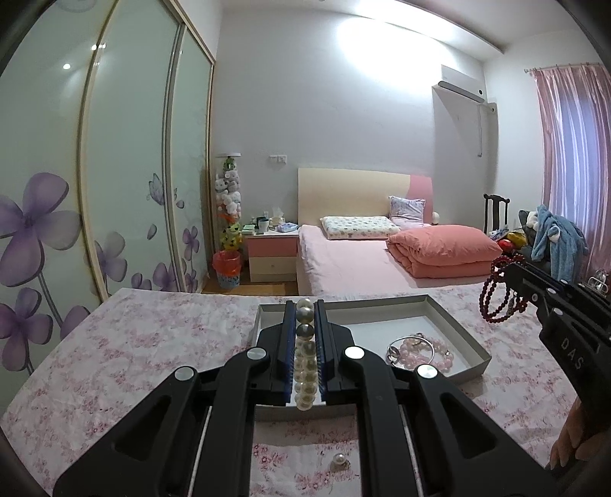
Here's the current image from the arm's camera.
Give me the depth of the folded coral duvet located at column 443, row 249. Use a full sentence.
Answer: Judging by eye, the folded coral duvet located at column 443, row 249 is 1.19m from the camera.
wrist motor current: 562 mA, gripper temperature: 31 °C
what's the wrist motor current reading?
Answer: the wrist motor current is 562 mA.
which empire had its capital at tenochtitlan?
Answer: the aztec empire
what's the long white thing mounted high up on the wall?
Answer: that's a wall-mounted air conditioner.
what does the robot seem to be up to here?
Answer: it seems to be handling beaded jewelry around a shallow tray on the table.
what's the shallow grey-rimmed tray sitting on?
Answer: a table with a floral cover
